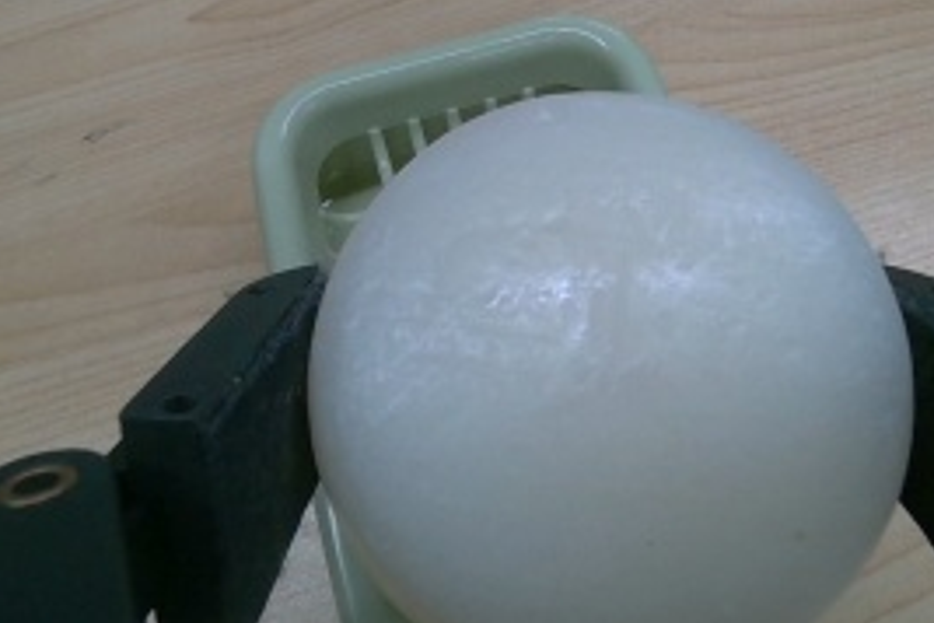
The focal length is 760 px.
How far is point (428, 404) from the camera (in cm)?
6.9
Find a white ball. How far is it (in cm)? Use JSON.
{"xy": [610, 379], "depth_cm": 6.7}
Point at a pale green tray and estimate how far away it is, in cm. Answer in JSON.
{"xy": [362, 120], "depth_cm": 15.9}
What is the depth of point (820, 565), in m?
0.071
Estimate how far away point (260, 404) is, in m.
0.073
